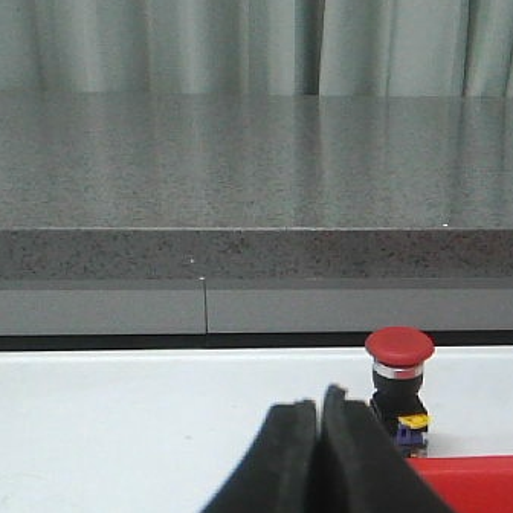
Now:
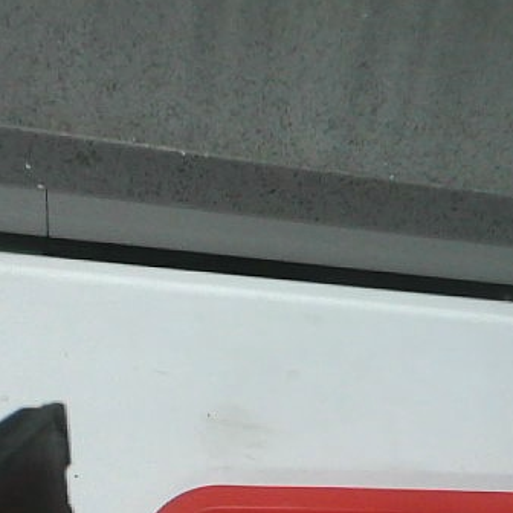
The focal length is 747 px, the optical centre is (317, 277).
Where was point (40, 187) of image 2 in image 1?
[201, 279]
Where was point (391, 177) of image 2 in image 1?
[493, 227]
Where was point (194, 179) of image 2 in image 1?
[325, 253]
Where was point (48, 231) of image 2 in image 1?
[207, 328]
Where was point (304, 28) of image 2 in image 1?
[396, 163]
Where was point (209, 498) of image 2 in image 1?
hidden
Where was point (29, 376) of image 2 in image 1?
[205, 421]
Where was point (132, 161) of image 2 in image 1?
[273, 243]
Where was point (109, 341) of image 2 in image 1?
[268, 395]
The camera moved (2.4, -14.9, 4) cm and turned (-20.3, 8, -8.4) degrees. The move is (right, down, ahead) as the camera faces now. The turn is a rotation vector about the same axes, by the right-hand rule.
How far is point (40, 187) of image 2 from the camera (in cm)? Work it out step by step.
Match in image 1: (201, 279)
Lens distortion: small
Corrected for the turn = (201, 279) rotated by (20.3, -8, 8.4) degrees = (100, -29)
Disparity in y = -29 - 187 = -216 px
Pixels from centre = -29 - 277 = -306 px
Depth = (focal length × move down - pixels from centre × move ahead) / disparity = (747 × (-14.9) - (-306) × 4) / (-216) = (-11130.3 - (-1224)) / (-216) = -9906.3 / (-216) = 45.9 cm
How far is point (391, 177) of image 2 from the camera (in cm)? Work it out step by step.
Match in image 1: (493, 227)
Lens distortion: small
Corrected for the turn = (493, 227) rotated by (20.3, -8, 8.4) degrees = (421, -31)
Disparity in y = -31 - 177 = -208 px
Pixels from centre = -31 - 277 = -308 px
Depth = (focal length × move down - pixels from centre × move ahead) / disparity = (747 × (-14.9) - (-308) × 4) / (-208) = (-11130.3 - (-1232)) / (-208) = -9898.3 / (-208) = 47.6 cm
